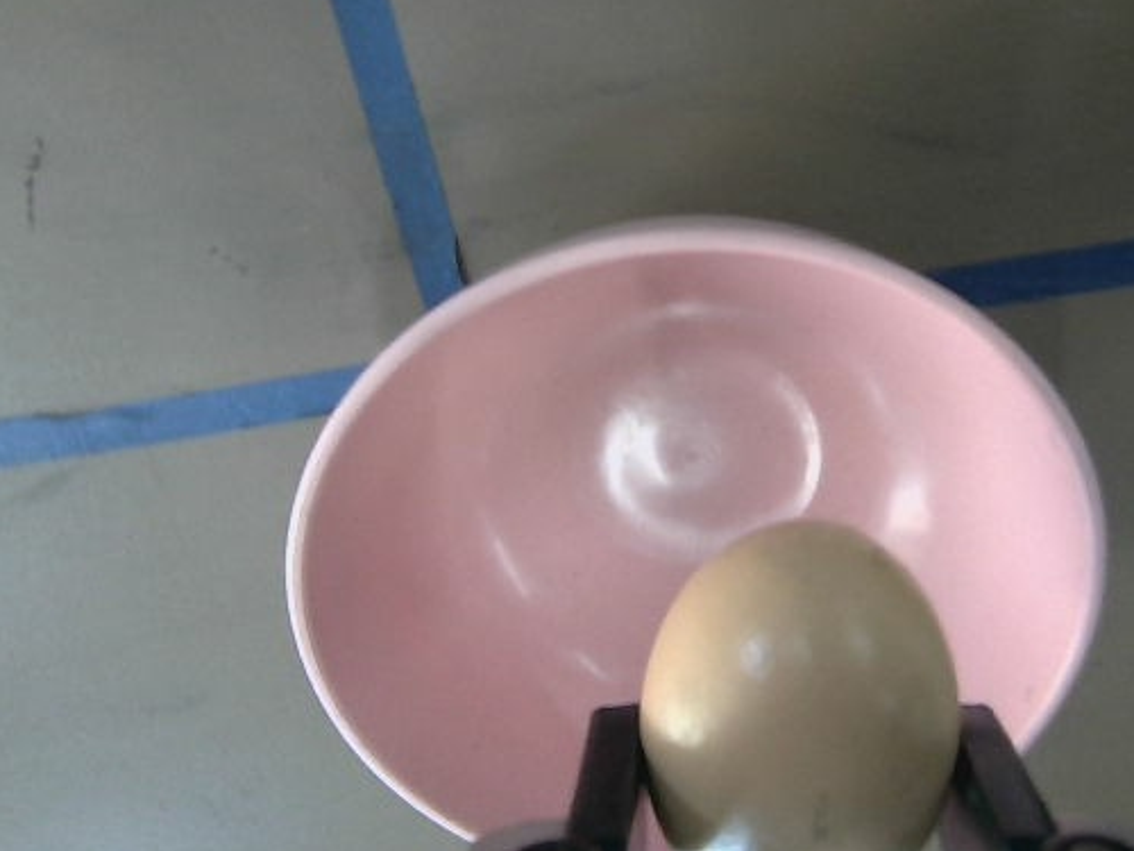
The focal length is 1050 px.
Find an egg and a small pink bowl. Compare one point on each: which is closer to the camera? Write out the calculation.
Egg: pixel (801, 702), depth ≈ 13.0 cm
Small pink bowl: pixel (649, 391), depth ≈ 20.6 cm
Depths: 13.0 < 20.6
Closer to the camera: egg
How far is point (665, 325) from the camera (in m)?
0.197
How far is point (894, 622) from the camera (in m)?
0.136
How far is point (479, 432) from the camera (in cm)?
19.3
